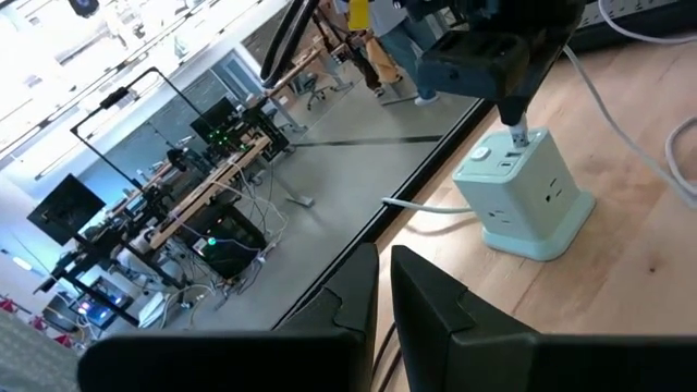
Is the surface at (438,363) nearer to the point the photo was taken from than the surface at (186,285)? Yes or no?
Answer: yes
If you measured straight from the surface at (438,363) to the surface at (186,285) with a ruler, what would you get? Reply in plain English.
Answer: The real-world distance between the surface at (438,363) and the surface at (186,285) is approximately 403.8 centimeters.
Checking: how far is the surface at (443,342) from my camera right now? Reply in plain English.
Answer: From the viewpoint of this photo, the surface at (443,342) is 6.0 centimeters away.
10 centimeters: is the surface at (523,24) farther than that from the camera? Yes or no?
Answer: yes
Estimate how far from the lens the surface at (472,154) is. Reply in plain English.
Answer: The camera is separated from the surface at (472,154) by 32.7 centimeters.
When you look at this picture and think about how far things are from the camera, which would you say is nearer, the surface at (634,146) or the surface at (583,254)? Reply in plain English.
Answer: For the surface at (634,146) versus the surface at (583,254), closer to the camera is the surface at (583,254).
